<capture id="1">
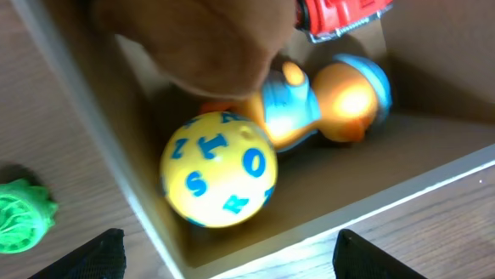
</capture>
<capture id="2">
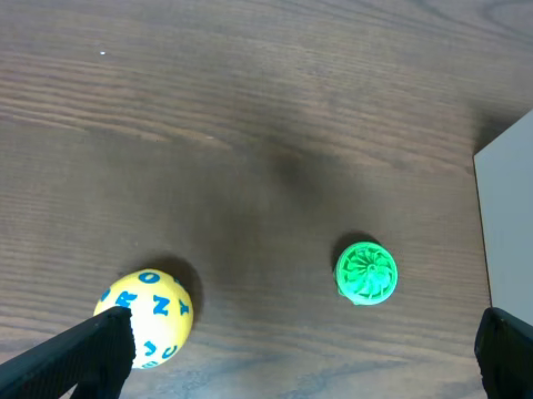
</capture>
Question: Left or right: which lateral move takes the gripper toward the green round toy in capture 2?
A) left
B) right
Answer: B)

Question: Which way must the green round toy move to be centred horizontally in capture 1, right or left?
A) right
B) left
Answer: A)

